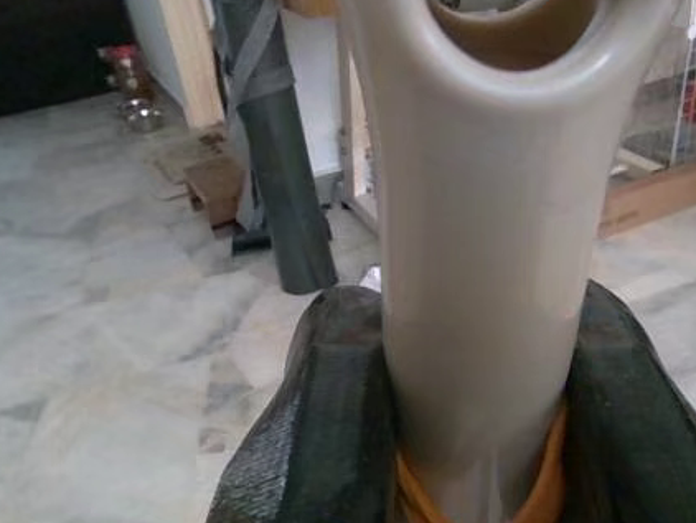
Relative to the camera, the surface at 42,500 sits at a depth of 111.9 centimeters.
The camera depth at the surface at 309,276 is 148.0 centimeters.
From the lens, the surface at 472,355 is about 6.3 centimeters away.
Seen from the camera, of the surface at 439,393 and the surface at 300,167 the further one is the surface at 300,167.
The distance from the camera to the surface at 477,343 is 6.2 centimeters.
